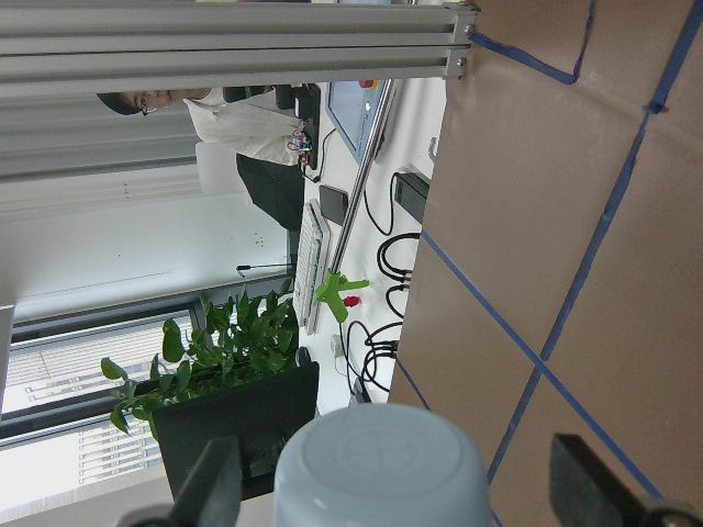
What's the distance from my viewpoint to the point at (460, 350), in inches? 24.6 in.
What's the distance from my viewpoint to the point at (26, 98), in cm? 36.9 cm.
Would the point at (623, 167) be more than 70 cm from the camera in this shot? No.
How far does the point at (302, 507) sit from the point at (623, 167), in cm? 34.9 cm.
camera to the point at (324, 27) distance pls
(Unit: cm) 43.3 cm.
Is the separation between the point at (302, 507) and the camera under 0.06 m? No.
